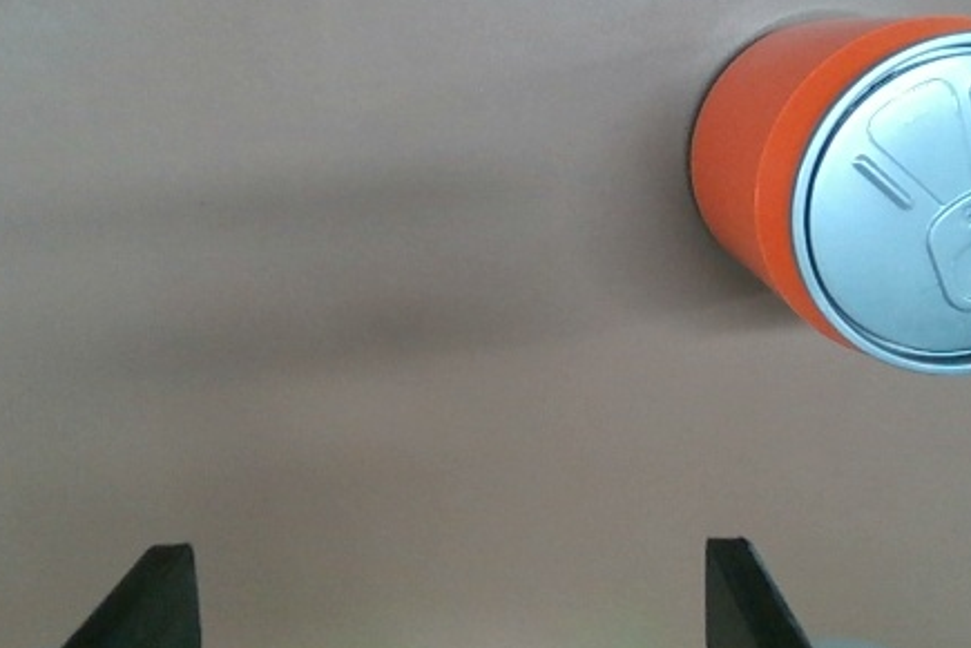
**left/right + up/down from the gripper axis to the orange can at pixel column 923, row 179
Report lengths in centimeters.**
right by 20.9 and up by 5.9

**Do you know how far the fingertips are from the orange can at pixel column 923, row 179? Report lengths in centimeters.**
33.2

